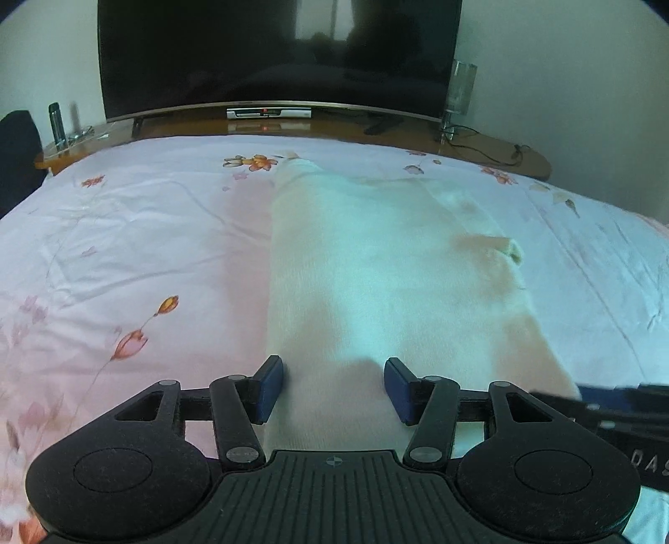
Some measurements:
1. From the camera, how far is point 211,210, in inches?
11.8
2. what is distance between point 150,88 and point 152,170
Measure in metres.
0.771
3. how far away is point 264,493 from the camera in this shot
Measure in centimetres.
5.0
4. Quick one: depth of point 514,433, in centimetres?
6.1
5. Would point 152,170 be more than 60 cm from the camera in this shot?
no
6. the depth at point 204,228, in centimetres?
27.5
